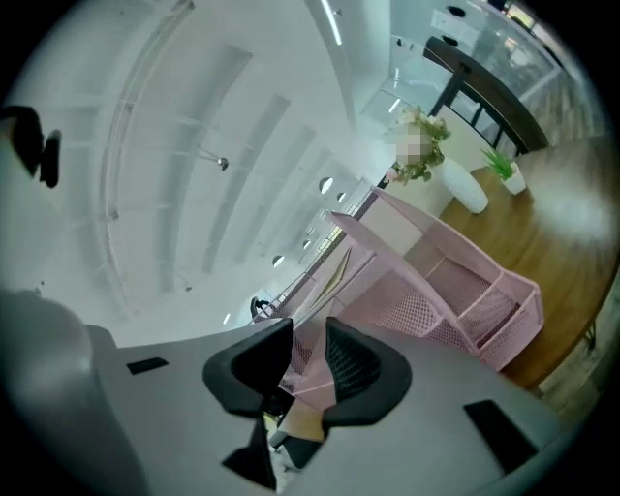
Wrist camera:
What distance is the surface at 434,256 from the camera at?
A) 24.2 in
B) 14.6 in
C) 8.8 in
B
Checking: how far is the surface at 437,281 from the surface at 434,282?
0.4 in
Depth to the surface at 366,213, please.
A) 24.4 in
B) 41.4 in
A
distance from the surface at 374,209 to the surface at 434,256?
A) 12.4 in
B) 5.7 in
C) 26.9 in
A
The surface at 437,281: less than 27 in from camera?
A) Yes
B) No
A
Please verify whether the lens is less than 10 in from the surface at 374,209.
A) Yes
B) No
B
